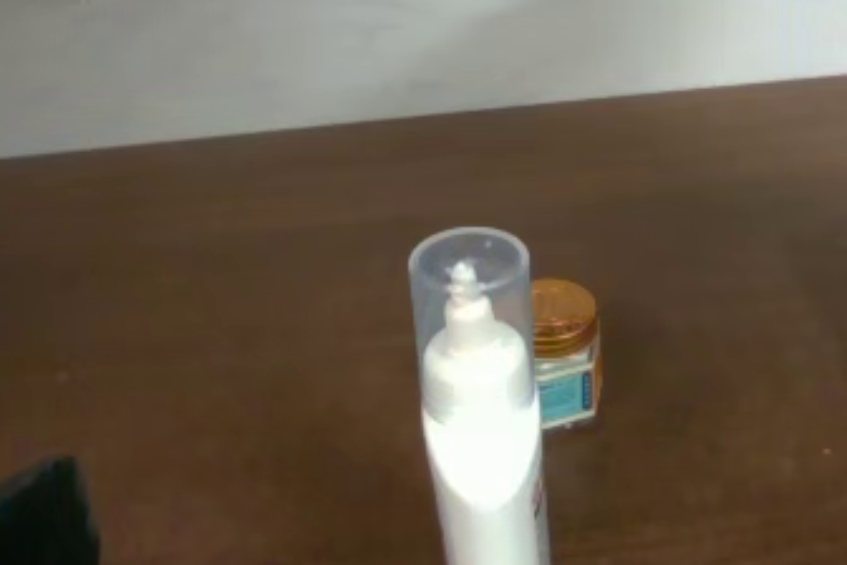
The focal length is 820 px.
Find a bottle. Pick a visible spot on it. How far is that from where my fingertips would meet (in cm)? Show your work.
Where the fingertips would meet: at (487, 496), depth ≈ 9.5 cm
Bottle: at (470, 263), depth ≈ 19.2 cm
Ahead = object depth - fingertip depth = 19.2 - 9.5 = 9.7 cm
Right of the fingertips ≈ -0.5 cm
Down from the fingertips ≈ -2.0 cm
Straight-line distance = sqrt(ahead^2 + right^2 + down^2) = sqrt(9.7^2 + (-0.5)^2 + (-2.0)^2) = 9.9 cm
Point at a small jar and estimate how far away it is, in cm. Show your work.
Location: (563, 303)
Opposite edges: (563, 282), (571, 425)
Apparent span = sqrt((571 - 563)^2 + (425 - 282)^2) = 143 px
Real span ≈ 5.9 cm
Distance = focal length * real span / apparent span = 820 * 5.9 / 143 = 33.8 cm
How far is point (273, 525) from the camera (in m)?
0.307
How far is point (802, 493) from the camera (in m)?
0.298
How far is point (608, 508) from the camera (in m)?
0.300
